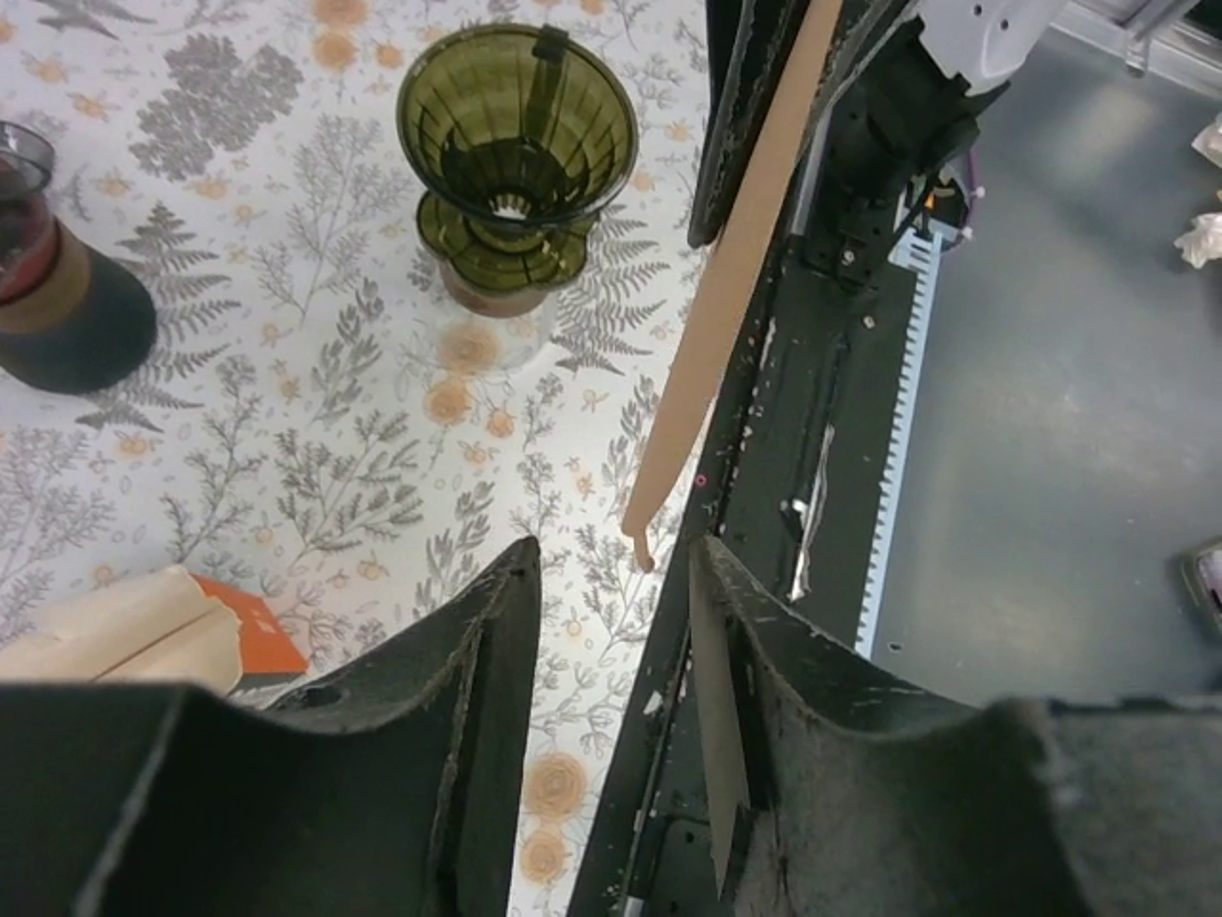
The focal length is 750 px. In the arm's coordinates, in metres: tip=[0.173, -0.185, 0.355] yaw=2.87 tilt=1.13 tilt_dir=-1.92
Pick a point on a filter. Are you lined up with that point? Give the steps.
Filter: at (734, 287)
Going straight down, the gripper lands at: (527, 629)
Offset right in the picture ~ 0.019 m
Offset up in the picture ~ 0.047 m
Picture right, in the arm's axes = (cos(yaw), sin(yaw)) = (cos(2.87), sin(2.87)) = (-0.963, 0.268)
Picture up, in the arm's axes = (-sin(yaw), cos(yaw)) = (-0.268, -0.963)
Move = offset right * picture right + offset up * picture up = 0.019 * (-0.963, 0.268) + 0.047 * (-0.268, -0.963) = (-0.031, -0.040) m
New position = tip + move = (0.173, -0.185) + (-0.031, -0.040) = (0.142, -0.225) m
Distance to move = sqrt((-0.031)**2 + (-0.040)**2) = 0.051 m
Lined up (within 0.02 m)? 0.051 >= 0.02, so no
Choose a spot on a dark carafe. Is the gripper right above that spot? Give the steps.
Dark carafe: at (60, 287)
Going straight down, the gripper lands at: (527, 629)
Offset right in the picture ~ -0.249 m
Offset up in the picture ~ 0.166 m
Picture right, in the arm's axes = (cos(yaw), sin(yaw)) = (cos(2.87), sin(2.87)) = (-0.963, 0.268)
Picture up, in the arm's axes = (-sin(yaw), cos(yaw)) = (-0.268, -0.963)
Move = offset right * picture right + offset up * picture up = -0.249 * (-0.963, 0.268) + 0.166 * (-0.268, -0.963) = (0.195, -0.227) m
New position = tip + move = (0.173, -0.185) + (0.195, -0.227) = (0.368, -0.412) m
Distance to move = sqrt(0.195**2 + (-0.227)**2) = 0.299 m
Lined up (within 0.02 m)? 0.299 >= 0.02, so no
